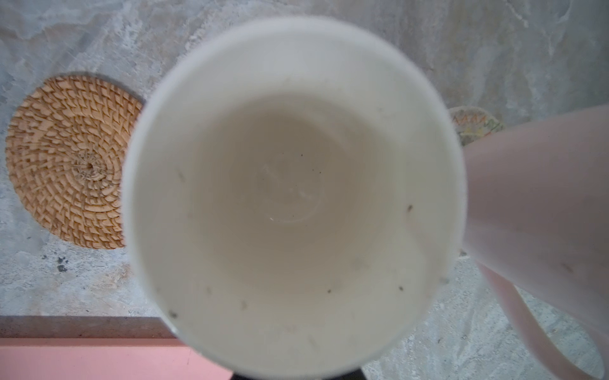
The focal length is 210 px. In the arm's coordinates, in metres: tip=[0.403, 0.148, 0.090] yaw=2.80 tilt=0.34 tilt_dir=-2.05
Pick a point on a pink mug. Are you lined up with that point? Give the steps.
Pink mug: pixel (533, 214)
Spot straight below the gripper: (291, 256)
Offset right in the image ≈ 0.085 m
Offset up in the image ≈ 0.049 m
Image right, in the arm's axes = (cos(yaw), sin(yaw)) = (cos(2.80), sin(2.80)) = (-0.942, 0.335)
Image up, in the arm's axes = (-sin(yaw), cos(yaw)) = (-0.335, -0.942)
Move = offset right × image right + offset up × image up = 0.085 × (-0.942, 0.335) + 0.049 × (-0.335, -0.942) = (-0.096, -0.018) m
New position = tip + move = (0.403, 0.148) + (-0.096, -0.018) = (0.307, 0.130) m
Length of the move = √((-0.096)² + (-0.018)²) = 0.098 m
Lined up (within 0.02 m)? 0.098 ≥ 0.02, so no
